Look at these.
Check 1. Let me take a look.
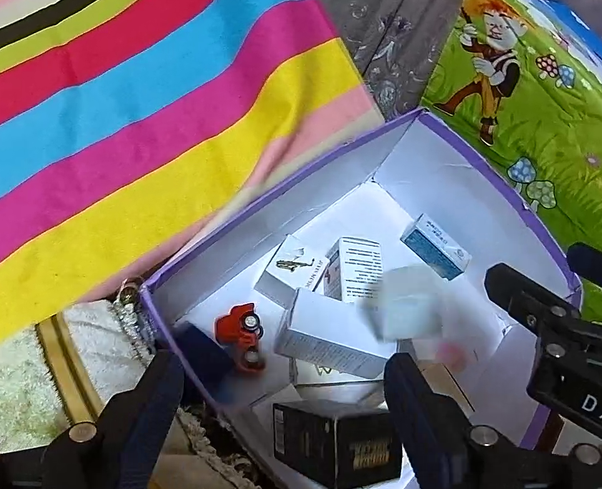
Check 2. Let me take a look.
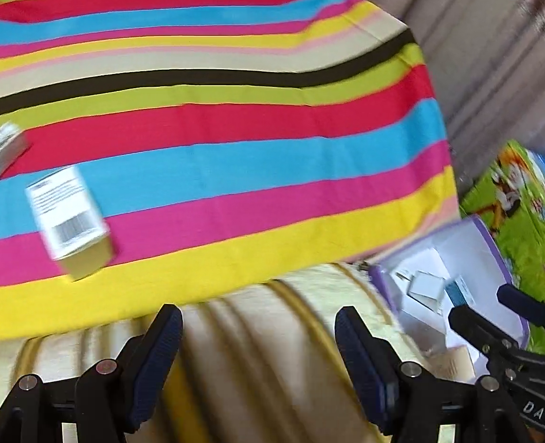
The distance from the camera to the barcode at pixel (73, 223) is six inches.
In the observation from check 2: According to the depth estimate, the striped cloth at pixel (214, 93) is thirteen inches from the camera.
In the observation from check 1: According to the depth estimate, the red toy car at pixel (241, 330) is ten inches from the camera.
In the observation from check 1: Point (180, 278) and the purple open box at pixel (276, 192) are three inches apart.
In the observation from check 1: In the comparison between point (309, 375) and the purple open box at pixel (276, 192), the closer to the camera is the purple open box at pixel (276, 192).
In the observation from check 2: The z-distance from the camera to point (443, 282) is fifteen inches.
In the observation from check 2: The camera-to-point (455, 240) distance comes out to seventeen inches.
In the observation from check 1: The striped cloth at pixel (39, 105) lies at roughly eight inches from the camera.
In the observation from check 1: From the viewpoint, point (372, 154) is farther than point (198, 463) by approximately eight inches.
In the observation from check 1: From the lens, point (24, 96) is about eight inches away.
